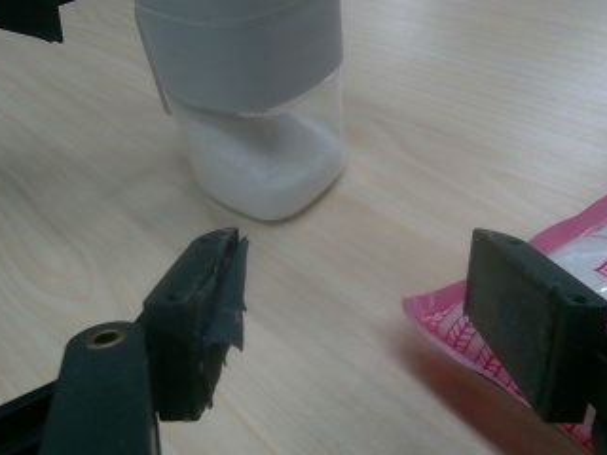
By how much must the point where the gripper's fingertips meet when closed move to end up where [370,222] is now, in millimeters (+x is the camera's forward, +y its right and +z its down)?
(105, 23, -9)

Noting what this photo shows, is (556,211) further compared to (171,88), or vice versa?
(556,211)

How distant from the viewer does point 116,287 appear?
0.673 feet

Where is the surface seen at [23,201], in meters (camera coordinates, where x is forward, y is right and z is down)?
(0.259, -0.173, -0.016)

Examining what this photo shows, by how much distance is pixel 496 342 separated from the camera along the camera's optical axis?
0.087m

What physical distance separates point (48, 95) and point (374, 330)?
348 mm

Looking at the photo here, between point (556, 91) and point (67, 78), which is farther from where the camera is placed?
point (67, 78)

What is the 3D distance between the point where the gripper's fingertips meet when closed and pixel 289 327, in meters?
0.079

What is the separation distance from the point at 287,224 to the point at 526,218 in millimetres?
124

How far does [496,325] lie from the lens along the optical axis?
87 mm

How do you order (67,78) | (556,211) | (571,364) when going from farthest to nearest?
(67,78) → (556,211) → (571,364)

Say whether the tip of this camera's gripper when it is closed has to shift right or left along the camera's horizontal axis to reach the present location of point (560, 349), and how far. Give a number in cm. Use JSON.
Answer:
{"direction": "right", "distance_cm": 3.0}

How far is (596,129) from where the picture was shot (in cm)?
25.4

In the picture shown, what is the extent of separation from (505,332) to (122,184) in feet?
0.793

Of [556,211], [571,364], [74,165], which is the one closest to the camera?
[571,364]

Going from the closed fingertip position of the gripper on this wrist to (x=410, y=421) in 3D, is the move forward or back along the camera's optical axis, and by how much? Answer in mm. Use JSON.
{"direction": "forward", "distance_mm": 35}

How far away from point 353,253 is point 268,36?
0.105 metres

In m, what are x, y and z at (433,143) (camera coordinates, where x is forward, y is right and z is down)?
(0.259, 0.083, -0.054)

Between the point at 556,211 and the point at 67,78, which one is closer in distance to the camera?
the point at 556,211

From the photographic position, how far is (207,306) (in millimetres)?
76

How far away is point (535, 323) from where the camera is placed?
2.85 inches

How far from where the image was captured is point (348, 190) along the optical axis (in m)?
0.236

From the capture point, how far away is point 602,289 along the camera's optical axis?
0.404 ft

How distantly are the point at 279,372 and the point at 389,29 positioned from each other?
34.6cm

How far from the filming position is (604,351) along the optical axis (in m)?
0.066

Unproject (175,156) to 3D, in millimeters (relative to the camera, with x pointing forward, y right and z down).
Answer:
(278, -85, -48)

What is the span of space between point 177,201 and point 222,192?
0.040 m
